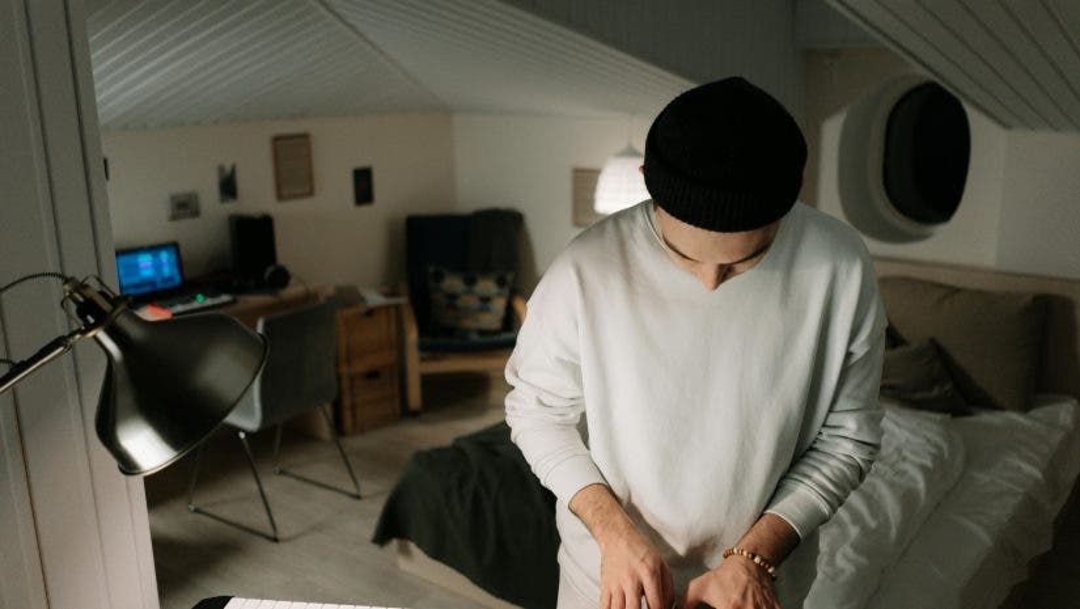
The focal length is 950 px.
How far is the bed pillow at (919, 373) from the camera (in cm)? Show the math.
Opposite edges: (881, 397), (964, 397)
Real size ≈ 31.5 cm
Apparent size = 964 − 881 = 83 px
Depth = focal length × real size / apparent size = 950 × 31.5 / 83 = 360.5 cm
